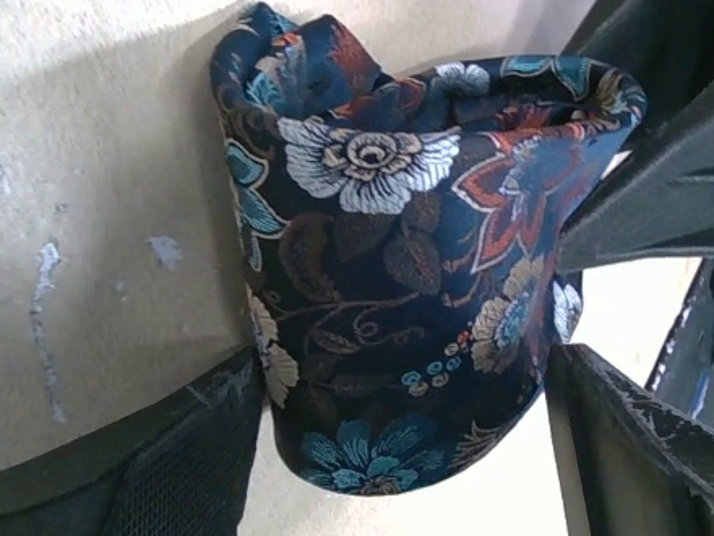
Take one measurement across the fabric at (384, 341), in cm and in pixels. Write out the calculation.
Physical size ≈ 9.0 cm
Edge pixels: (360, 492), (430, 71)
Apparent size = √((430 - 360)² + (492 - 71)²) = 427 px
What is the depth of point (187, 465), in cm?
10.3
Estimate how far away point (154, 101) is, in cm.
12.7
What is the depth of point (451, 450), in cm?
13.8
